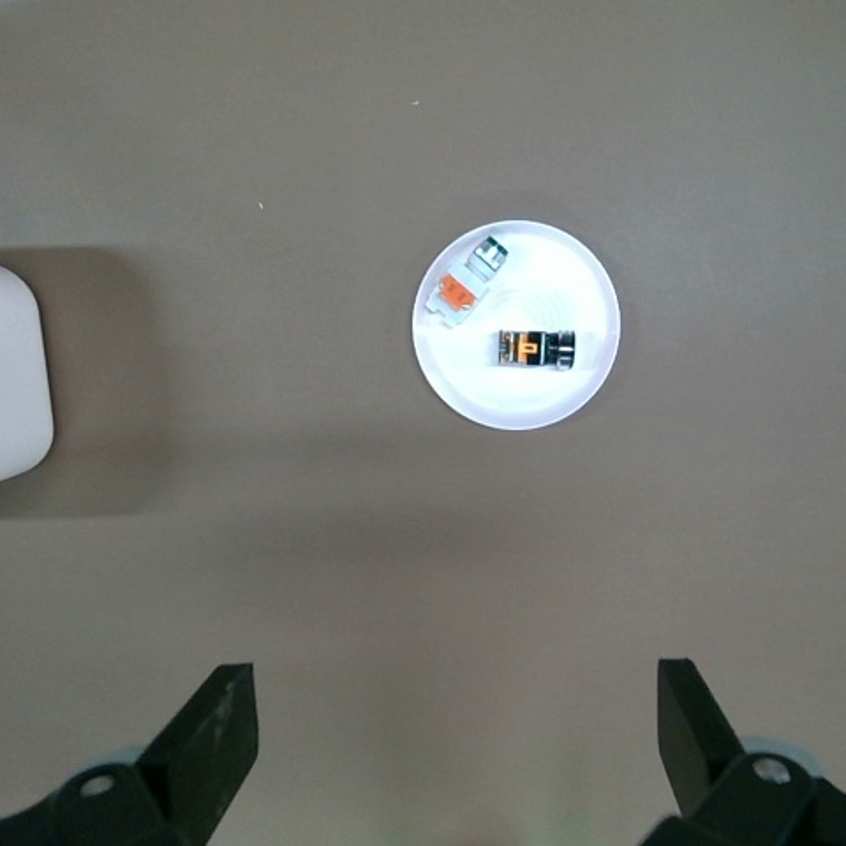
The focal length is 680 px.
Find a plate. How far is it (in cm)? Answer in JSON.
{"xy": [541, 402], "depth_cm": 62.3}
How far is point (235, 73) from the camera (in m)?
0.601
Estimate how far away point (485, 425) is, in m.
0.618
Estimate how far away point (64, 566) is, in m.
0.673
